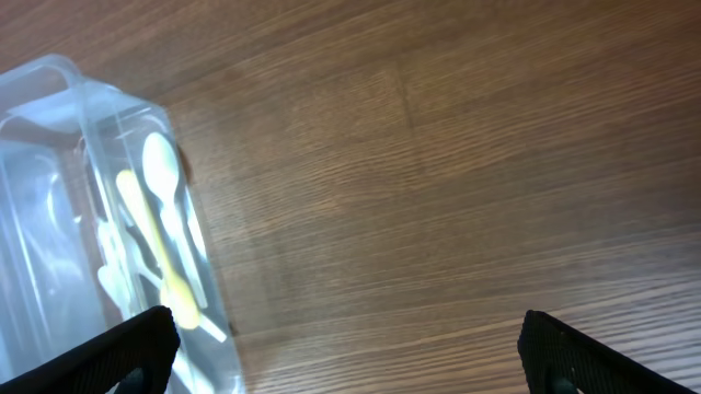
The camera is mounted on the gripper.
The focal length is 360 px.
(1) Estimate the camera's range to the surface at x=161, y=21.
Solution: Roughly 32.5 centimetres from the viewpoint.
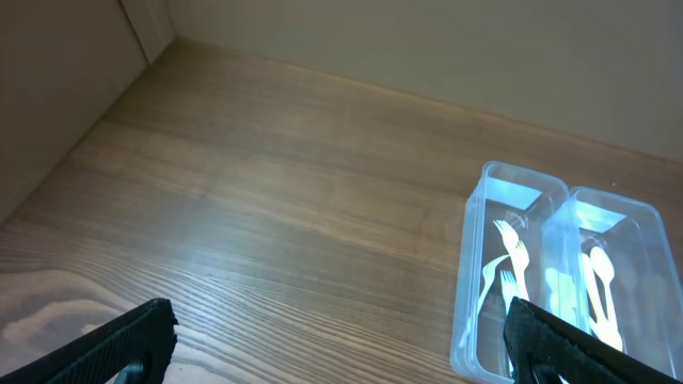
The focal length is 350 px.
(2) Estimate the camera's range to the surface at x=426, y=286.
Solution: Roughly 53.0 centimetres from the viewpoint.
